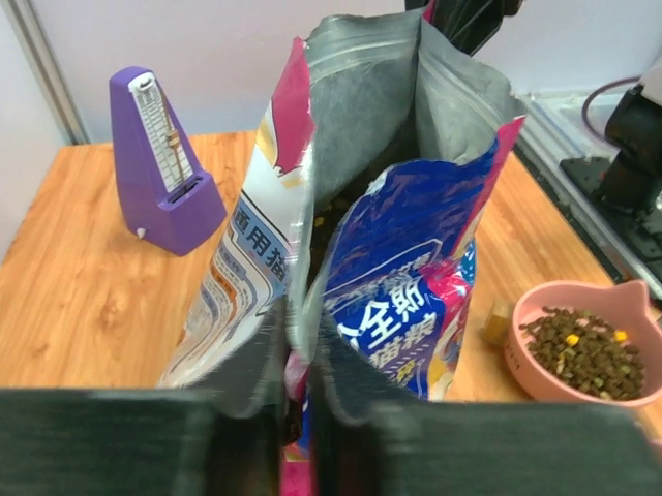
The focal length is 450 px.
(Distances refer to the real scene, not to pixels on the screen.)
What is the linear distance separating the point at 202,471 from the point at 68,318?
1.691ft

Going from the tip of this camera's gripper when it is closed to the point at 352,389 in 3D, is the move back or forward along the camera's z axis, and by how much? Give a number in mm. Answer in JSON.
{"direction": "back", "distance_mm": 73}

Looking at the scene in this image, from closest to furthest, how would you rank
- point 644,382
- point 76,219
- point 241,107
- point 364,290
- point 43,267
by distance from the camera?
point 364,290 → point 644,382 → point 43,267 → point 76,219 → point 241,107

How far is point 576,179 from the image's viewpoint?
633mm

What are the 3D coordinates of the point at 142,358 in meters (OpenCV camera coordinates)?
(-0.189, 0.110, 0.432)

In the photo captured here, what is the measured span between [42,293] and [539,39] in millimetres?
835

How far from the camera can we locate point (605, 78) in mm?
839

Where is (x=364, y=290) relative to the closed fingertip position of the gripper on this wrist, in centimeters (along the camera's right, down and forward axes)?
(2.4, -0.1, 3.3)

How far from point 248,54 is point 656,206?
2.001 feet

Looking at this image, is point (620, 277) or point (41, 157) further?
point (41, 157)

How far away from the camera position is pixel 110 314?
468 mm

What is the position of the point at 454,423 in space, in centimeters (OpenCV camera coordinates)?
(0.9, 1.3, 3.4)

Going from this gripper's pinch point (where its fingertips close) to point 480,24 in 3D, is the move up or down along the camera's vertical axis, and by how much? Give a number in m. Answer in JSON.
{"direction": "up", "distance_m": 0.152}

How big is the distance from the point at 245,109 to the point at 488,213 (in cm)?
43.3

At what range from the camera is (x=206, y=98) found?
2.414 ft

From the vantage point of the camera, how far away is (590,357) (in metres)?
0.398

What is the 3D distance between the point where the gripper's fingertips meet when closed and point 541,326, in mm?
360

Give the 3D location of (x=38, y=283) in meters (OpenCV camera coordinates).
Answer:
(-0.341, 0.042, 0.496)

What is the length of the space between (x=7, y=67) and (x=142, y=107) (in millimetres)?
301

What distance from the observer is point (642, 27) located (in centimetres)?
78.5

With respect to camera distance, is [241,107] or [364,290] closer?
[364,290]

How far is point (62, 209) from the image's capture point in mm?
590

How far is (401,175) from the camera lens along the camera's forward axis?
14.9 cm

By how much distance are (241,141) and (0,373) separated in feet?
1.512

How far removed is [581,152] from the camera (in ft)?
2.289

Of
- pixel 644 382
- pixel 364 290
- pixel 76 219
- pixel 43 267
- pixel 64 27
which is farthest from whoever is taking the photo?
pixel 64 27

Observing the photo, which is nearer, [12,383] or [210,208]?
[12,383]
